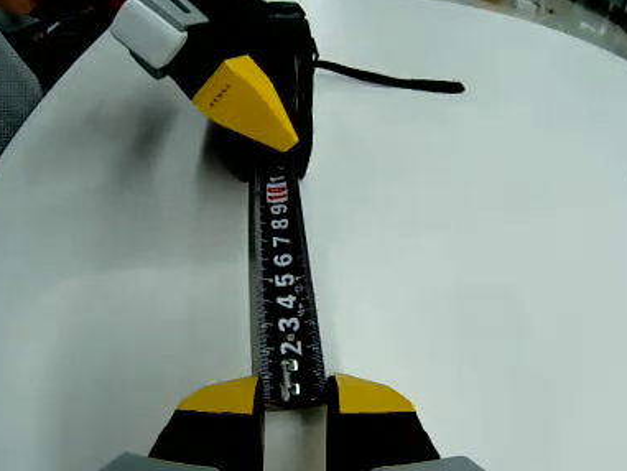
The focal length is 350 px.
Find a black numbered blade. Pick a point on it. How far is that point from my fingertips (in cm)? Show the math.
Where the fingertips would meet: pixel (308, 365), depth ~ 12.5 cm
Black numbered blade: pixel (290, 369), depth ~ 11.0 cm
Ahead = object depth - fingertip depth = 11.0 - 12.5 = -1.5 cm
Right of the fingertips ~ -0.7 cm
Down from the fingertips ~ -0.6 cm
Straight-line distance = sqrt(ahead**2 + right**2 + down**2) = sqrt((-1.5)**2 + (-0.7)**2 + (-0.6)**2) = 1.8 cm
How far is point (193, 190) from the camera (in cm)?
19.8
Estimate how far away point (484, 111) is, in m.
0.262
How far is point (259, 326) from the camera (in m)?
0.121
